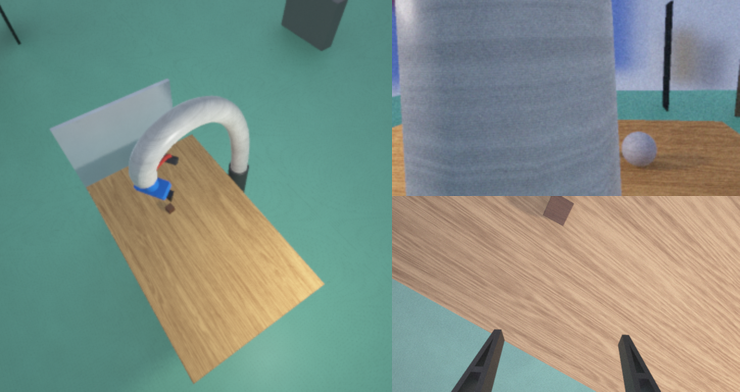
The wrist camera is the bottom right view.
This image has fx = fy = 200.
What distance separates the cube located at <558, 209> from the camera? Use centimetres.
24.6 centimetres
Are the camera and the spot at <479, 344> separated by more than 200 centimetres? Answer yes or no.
no
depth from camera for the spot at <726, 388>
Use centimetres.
42.4 centimetres
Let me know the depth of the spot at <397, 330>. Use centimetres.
125.8 centimetres
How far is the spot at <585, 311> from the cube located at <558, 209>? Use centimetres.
17.2 centimetres
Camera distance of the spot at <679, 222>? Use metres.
0.276 metres
